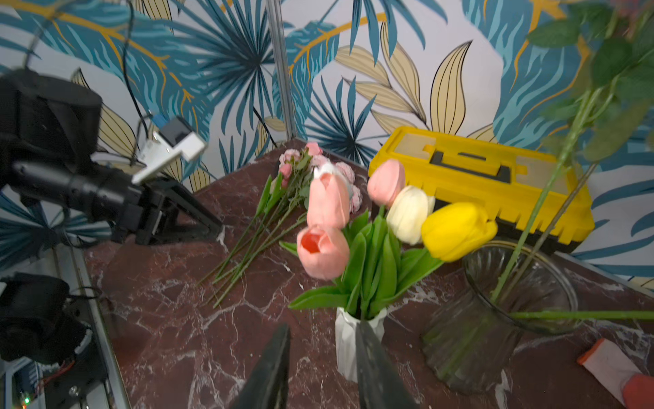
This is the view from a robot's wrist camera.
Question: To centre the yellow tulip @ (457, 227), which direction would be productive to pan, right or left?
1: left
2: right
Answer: 2

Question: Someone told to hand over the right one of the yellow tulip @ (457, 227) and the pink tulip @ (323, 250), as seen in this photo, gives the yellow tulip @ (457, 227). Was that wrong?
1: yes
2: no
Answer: 2

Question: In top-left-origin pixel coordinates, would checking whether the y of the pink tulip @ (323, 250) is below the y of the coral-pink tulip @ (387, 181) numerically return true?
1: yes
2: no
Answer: 2

